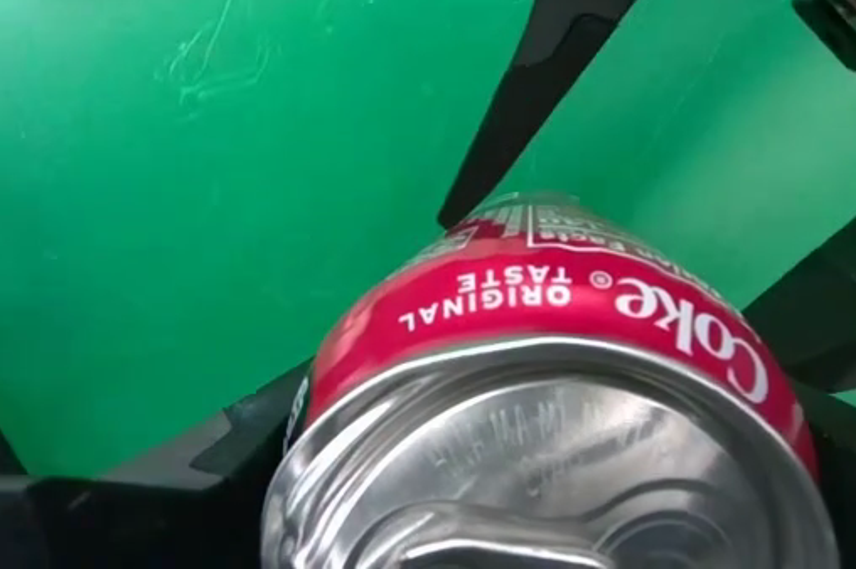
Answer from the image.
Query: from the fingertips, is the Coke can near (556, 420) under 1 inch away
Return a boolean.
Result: false
